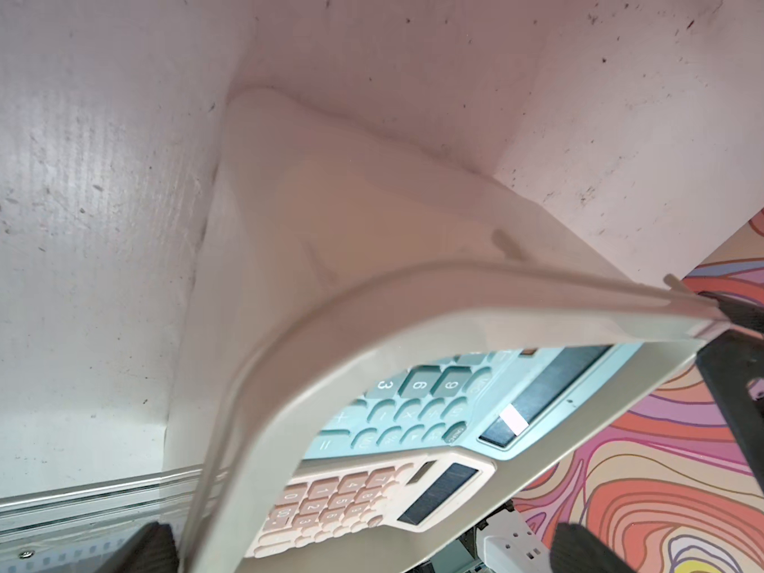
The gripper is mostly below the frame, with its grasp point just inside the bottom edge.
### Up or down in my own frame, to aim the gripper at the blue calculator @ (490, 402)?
Down.

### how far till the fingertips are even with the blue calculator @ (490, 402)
100 mm.

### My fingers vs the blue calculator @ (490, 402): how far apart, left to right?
Right 55 mm.

